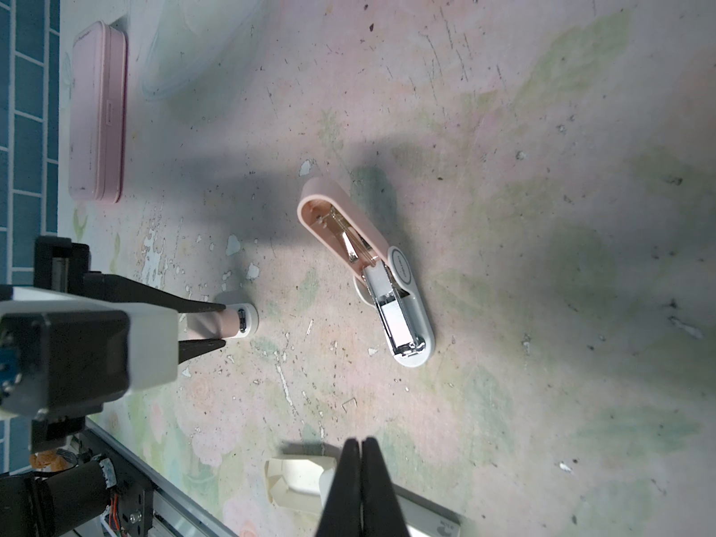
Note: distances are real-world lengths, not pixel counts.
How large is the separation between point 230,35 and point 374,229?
0.251 metres

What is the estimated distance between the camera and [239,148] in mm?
275

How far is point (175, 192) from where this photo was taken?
1.081 ft

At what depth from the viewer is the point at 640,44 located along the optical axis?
0.136m

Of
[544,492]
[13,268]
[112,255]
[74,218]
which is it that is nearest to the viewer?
[544,492]

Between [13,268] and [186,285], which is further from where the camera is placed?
[13,268]

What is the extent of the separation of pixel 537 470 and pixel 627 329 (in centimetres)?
7.8

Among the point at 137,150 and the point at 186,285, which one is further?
the point at 137,150

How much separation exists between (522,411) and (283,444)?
0.180 meters

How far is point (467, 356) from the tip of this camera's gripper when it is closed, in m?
0.099

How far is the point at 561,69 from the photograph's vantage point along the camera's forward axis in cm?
15.1

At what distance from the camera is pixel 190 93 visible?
1.042 ft

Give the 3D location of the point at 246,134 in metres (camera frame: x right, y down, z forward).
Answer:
(-0.098, -0.110, 0.270)

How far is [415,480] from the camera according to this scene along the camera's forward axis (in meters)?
0.181

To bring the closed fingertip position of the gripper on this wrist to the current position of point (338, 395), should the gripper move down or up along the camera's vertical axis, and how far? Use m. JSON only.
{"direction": "down", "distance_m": 0.031}

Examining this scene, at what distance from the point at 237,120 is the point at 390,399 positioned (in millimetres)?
256

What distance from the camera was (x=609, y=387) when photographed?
0.136 meters

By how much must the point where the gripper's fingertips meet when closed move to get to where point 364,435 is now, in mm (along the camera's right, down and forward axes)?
(6, 52, 108)

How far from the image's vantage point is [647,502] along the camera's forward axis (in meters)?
0.128

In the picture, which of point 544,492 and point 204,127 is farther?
point 204,127

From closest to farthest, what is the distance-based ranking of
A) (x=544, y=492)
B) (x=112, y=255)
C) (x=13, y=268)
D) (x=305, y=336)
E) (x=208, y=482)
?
(x=544, y=492)
(x=305, y=336)
(x=208, y=482)
(x=112, y=255)
(x=13, y=268)

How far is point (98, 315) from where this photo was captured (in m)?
0.101

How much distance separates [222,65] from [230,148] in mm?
77

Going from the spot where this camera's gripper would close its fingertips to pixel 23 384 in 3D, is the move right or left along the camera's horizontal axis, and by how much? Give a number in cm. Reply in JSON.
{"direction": "left", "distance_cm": 10.7}

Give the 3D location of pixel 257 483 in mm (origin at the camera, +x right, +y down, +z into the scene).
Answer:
(-87, 174, 253)

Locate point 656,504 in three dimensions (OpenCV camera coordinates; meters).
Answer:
(0.129, 0.095, 0.126)

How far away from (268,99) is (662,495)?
32.9 cm
